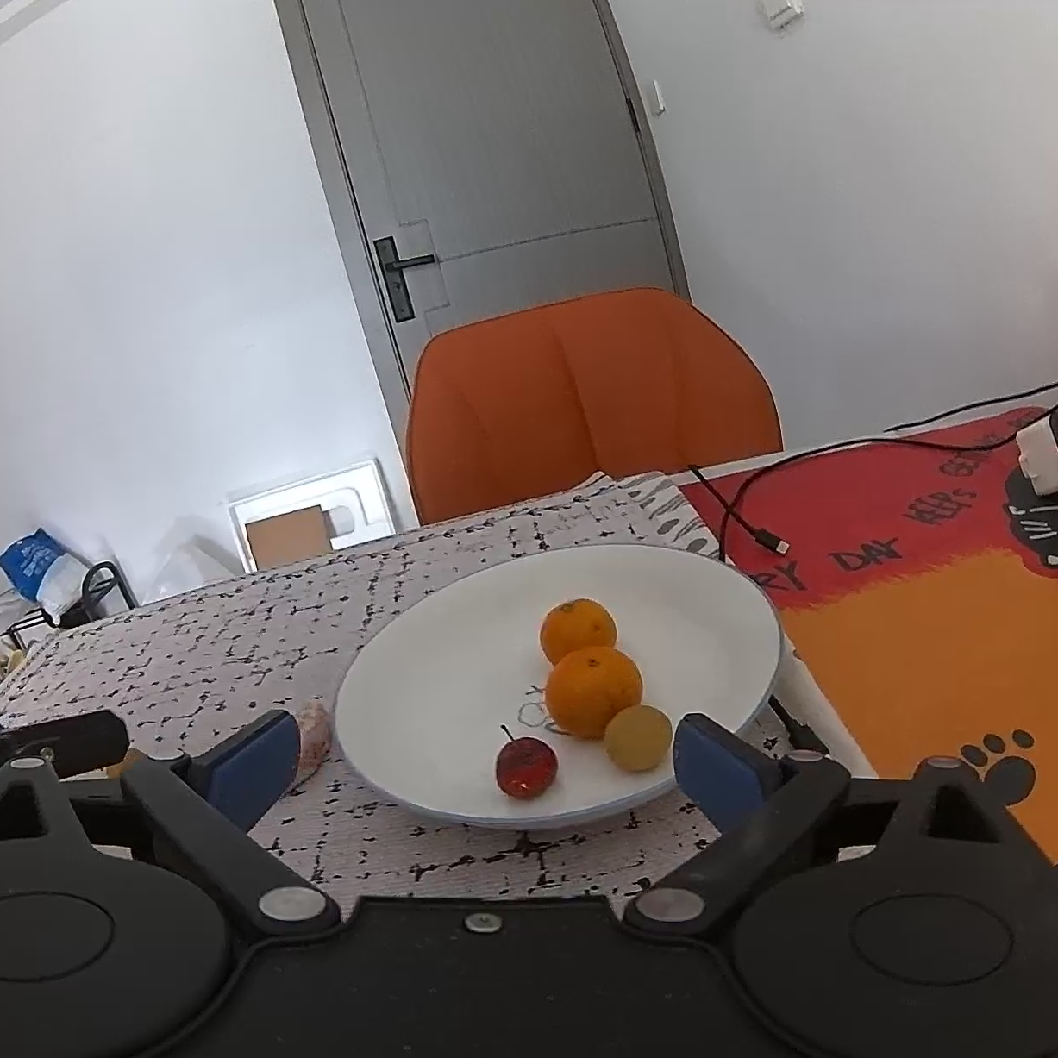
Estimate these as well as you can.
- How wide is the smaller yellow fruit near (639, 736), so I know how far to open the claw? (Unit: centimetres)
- Around 2.8 cm, I'd say.
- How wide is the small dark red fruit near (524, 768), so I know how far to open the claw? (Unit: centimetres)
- Around 2.4 cm, I'd say.
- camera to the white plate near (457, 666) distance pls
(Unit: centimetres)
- I'd say 33.9 cm.
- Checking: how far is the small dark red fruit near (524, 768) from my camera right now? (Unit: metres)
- 0.245 m, roughly.
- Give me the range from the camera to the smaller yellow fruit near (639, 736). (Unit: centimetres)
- That's 24.2 cm.
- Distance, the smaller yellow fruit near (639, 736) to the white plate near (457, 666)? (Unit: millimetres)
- Roughly 124 mm in a straight line.
